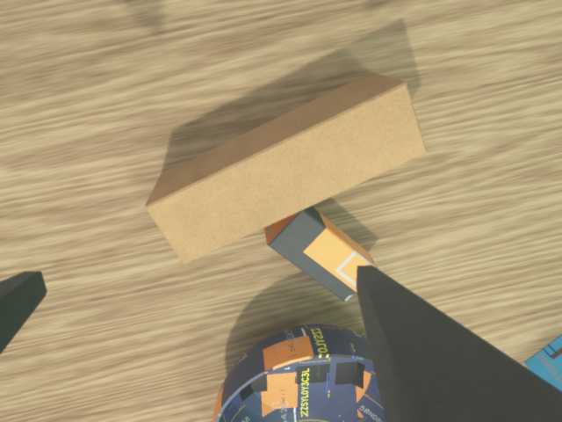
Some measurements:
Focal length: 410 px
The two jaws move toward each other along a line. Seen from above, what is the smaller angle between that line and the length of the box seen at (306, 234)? 44°
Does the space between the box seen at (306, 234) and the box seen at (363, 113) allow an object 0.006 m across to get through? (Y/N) Y
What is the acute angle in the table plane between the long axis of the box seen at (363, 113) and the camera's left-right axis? 24°
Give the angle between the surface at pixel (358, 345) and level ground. 85°
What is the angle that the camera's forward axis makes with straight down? 24°
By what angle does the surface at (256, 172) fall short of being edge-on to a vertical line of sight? 90°
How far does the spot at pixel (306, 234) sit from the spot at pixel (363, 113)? 0.064 m
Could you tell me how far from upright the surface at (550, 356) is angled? 0°
